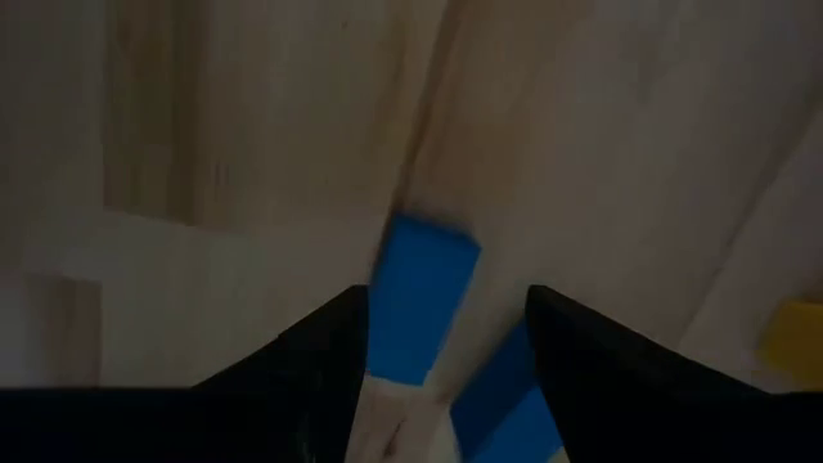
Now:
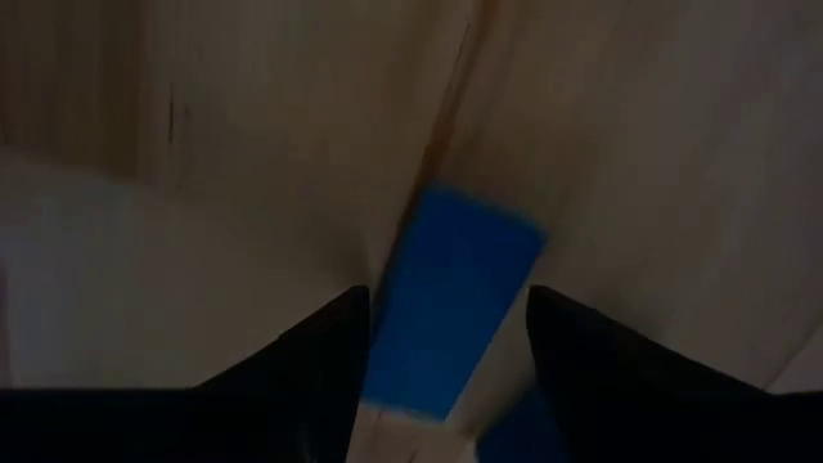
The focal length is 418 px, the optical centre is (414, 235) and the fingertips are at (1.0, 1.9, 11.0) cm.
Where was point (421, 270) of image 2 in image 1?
[395, 277]
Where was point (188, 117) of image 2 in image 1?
[228, 174]
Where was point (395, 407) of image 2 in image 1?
[382, 380]
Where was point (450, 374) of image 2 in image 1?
[423, 353]
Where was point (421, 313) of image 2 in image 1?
[397, 308]
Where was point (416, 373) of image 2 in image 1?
[397, 353]
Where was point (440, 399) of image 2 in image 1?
[417, 372]
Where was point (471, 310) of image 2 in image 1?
[433, 303]
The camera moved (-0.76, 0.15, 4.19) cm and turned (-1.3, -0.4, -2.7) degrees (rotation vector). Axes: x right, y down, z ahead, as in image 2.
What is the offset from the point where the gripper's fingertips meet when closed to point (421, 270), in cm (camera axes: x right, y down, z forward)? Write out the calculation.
Same point in image 1: (395, 277)
Lens distortion: small
Without the rotation = (395, 277) rotated by (1.3, 0.4, 2.7) degrees = (396, 267)
Parallax in x = 396 - 421 = -25 px
Pixels from centre = 396 - 414 = -18 px
Depth = (focal length * move right - pixels from centre * move ahead) / parallax = (418 * (-0.76) - (-18) * 4.19) / (-25) = (-317.68 - (-75.42)) / (-25) = -242.26 / (-25) = 9.7 cm
Right of the camera = (x - centre x) * depth / focal length = (421 - 414) * 9.7 / 418 = 0.2 cm
Down from the camera = (y - centre y) * depth / focal length = (270 - 235) * 9.7 / 418 = 0.8 cm
From the fingertips = (right, down, depth) - fingertips = (0.2, 0.8, 9.7) - (1.0, 1.9, 11.0) = (-0.8, -1.1, -1.3) cm
Between the fingers? maybe
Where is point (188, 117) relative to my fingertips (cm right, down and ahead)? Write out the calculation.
Same point in image 1: (228, 174)
Lens distortion: small
Without the rotation = (228, 174) rotated by (1.3, 0.4, 2.7) degrees = (234, 156)
Parallax in x = 234 - 188 = 46 px
Pixels from centre = 234 - 414 = -180 px
Depth = (focal length * move right - pixels from centre * move ahead) / parallax = (418 * (-0.76) - (-180) * 4.19) / 46 = (-317.68 - (-754.2)) / 46 = 436.52 / 46 = 9.5 cm
Right of the camera = (x - centre x) * depth / focal length = (188 - 414) * 9.5 / 418 = -5.1 cm
Down from the camera = (y - centre y) * depth / focal length = (117 - 235) * 9.5 / 418 = -2.7 cm
From the fingertips = (right, down, depth) - fingertips = (-5.1, -2.7, 9.5) - (1.0, 1.9, 11.0) = (-6.1, -4.6, -1.5) cm
Between the fingers? no
